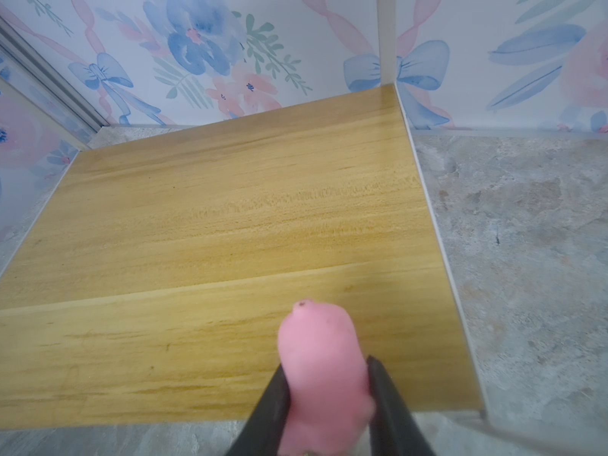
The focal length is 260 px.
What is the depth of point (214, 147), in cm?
20.1
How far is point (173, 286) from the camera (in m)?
0.146
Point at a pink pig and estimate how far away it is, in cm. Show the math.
Pixel: (321, 357)
Edges: (286, 377), (367, 377)
Apparent size = 367 - 286 = 81 px
Real size ≈ 2.6 cm
Distance = focal length × real size / apparent size = 260 × 2.6 / 81 = 8.3 cm
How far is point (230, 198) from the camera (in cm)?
17.1
